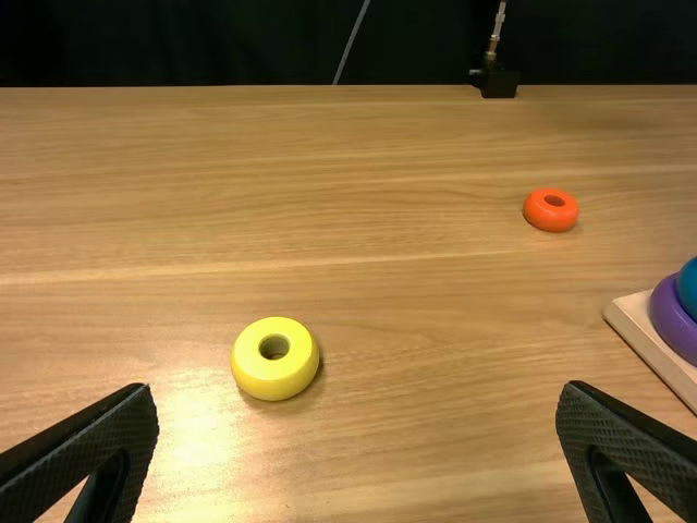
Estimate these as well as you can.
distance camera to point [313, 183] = 39.1 centimeters
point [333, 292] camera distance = 29.1 centimeters
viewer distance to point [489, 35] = 56.7 centimeters
